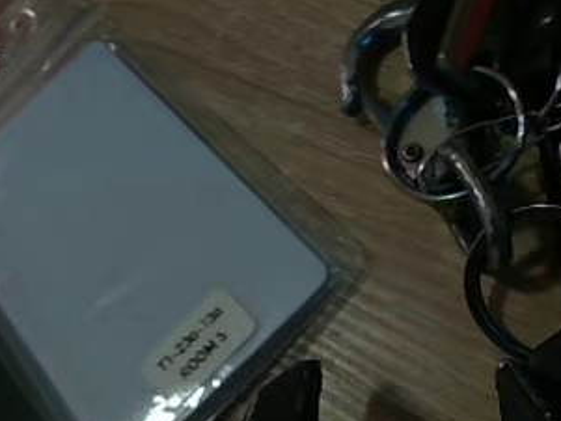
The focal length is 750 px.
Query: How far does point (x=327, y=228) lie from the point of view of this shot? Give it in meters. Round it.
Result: 0.13 meters or so.
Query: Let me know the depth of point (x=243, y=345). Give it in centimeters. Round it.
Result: The depth is 12 centimeters.
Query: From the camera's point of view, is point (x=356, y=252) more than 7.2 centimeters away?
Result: Yep
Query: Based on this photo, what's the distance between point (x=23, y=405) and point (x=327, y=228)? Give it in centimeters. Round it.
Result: It's about 6 centimeters.
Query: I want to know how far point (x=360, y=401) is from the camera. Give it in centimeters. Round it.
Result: It's about 12 centimeters away.
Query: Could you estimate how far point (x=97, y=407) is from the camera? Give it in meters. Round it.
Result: Around 0.13 meters.
